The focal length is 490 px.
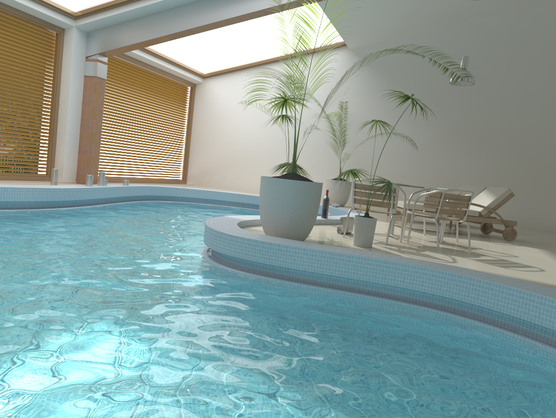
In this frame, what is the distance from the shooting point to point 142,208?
926cm

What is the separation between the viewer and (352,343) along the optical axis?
9.72ft

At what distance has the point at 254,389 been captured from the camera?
219 cm

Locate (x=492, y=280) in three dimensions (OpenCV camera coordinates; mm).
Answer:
(1619, 538, 3713)

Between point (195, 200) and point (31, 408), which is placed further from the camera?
point (195, 200)

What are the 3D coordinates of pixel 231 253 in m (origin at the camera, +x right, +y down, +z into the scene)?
(-0.44, 0.42, 4.64)

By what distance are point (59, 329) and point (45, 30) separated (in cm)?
867

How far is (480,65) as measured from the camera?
1217cm

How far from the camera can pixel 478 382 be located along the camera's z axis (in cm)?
257

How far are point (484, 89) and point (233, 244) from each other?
989 centimetres

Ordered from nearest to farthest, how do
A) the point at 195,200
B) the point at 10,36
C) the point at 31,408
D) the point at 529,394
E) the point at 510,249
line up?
1. the point at 31,408
2. the point at 529,394
3. the point at 510,249
4. the point at 10,36
5. the point at 195,200

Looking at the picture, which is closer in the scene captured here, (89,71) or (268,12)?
(268,12)

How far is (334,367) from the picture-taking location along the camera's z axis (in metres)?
2.55

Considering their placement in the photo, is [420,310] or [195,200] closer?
[420,310]

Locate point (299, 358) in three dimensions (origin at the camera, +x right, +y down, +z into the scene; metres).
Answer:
(0.11, 0.80, 2.63)

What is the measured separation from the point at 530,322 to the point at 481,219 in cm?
483

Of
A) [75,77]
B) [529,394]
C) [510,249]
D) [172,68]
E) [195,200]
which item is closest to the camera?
[529,394]

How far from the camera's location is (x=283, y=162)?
13.9 m

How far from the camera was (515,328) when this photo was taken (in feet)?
11.9

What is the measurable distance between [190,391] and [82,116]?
9.13 m

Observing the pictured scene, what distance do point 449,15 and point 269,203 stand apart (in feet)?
29.2

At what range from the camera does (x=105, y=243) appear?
5.27 meters

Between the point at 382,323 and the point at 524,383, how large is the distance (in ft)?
3.34
